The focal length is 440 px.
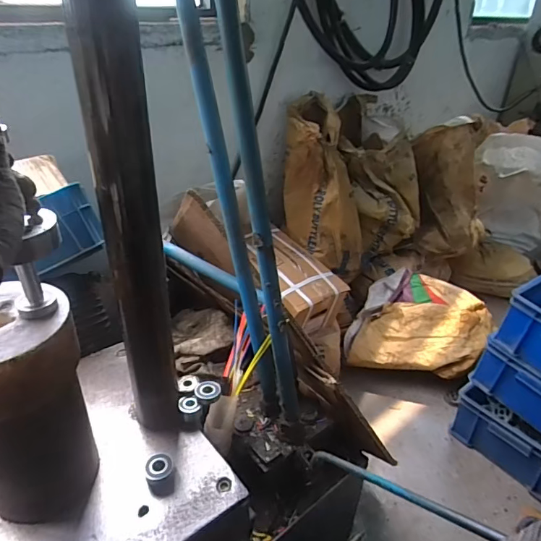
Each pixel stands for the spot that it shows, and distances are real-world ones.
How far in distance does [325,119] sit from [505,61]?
1.53 meters

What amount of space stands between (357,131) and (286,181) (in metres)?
0.39

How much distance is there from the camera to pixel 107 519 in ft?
1.77

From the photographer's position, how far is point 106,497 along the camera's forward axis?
1.860 ft

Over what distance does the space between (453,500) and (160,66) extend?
131.9cm

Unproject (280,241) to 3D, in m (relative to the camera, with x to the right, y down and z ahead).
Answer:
(0.031, -0.086, 1.286)

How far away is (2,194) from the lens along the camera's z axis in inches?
13.55

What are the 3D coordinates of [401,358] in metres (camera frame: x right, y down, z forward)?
(0.396, 0.265, 1.317)

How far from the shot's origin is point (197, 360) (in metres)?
0.85

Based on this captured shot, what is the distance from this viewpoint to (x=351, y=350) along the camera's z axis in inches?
54.82

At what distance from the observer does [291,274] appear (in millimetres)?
1172

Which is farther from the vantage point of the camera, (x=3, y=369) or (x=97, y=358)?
(x=97, y=358)

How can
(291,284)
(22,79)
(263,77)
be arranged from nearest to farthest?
(22,79) → (291,284) → (263,77)

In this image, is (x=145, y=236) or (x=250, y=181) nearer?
(x=145, y=236)

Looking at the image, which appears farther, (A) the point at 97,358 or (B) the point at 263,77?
(B) the point at 263,77

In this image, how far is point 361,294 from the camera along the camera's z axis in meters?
1.59

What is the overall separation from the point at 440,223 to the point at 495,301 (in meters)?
0.44

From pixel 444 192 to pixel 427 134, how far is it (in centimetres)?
21.8

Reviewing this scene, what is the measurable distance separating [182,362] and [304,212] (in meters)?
0.71

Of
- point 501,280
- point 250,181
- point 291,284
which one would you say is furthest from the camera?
point 501,280

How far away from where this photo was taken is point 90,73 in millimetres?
399

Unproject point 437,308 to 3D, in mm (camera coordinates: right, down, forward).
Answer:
(542, 123, 1412)

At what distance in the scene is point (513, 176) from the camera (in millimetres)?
1775
